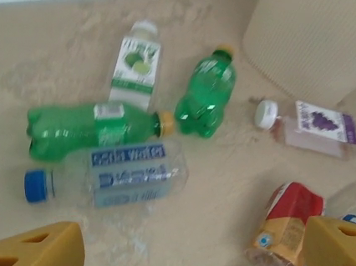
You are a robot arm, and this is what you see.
The gap from the gripper tips to the green bottle @ column 95, row 129 is around 27 cm.
